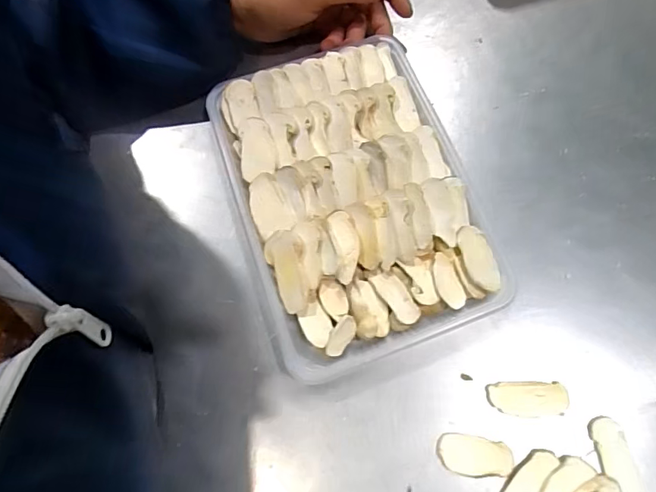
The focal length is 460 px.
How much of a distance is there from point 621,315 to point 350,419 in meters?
0.201

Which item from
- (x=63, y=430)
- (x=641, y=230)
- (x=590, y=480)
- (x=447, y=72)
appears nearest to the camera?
(x=63, y=430)

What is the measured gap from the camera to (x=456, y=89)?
370mm

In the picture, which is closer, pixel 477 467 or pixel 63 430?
pixel 63 430

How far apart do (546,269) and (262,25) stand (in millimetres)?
283

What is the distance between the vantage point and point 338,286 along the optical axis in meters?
0.317

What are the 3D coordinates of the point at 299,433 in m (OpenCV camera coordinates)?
(-0.018, 0.120, 0.313)

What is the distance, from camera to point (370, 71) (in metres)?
0.352

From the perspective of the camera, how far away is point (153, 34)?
335mm

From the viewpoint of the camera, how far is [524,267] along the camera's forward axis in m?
0.329

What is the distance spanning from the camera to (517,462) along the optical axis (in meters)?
0.295

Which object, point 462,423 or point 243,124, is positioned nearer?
point 462,423

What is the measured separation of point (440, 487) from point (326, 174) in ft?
0.700

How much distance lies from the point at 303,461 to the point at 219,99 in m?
0.261

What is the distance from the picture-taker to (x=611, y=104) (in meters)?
0.356

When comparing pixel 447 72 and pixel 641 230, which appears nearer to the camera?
pixel 641 230

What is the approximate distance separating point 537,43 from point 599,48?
0.051 m

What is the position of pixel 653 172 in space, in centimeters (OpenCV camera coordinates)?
(25.3, -5.7, 34.1)

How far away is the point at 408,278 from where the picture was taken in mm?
319

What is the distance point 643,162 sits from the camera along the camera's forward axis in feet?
1.123

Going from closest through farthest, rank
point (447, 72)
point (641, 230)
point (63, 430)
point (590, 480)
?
point (63, 430) → point (590, 480) → point (641, 230) → point (447, 72)

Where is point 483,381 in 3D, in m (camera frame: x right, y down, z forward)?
(0.104, 0.089, 0.311)
